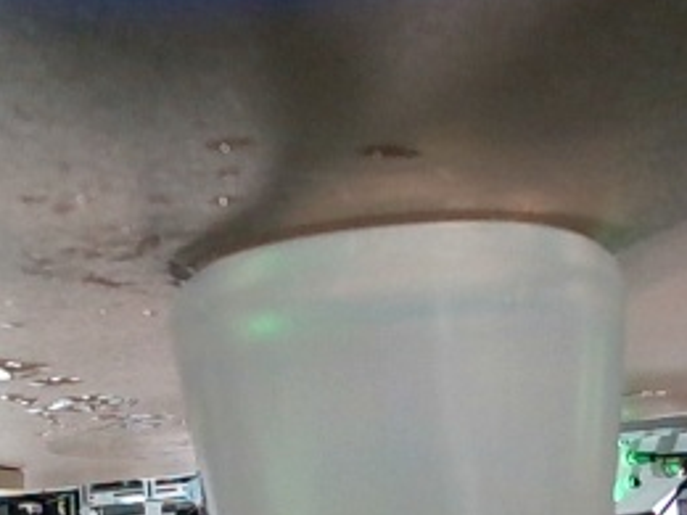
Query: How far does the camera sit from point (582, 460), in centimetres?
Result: 12.6cm.
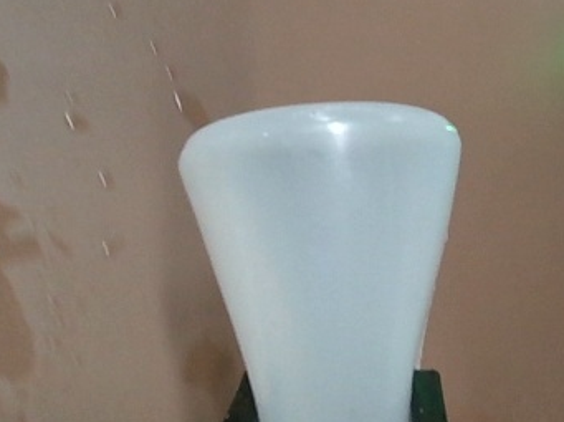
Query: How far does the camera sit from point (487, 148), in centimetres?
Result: 43.7cm.
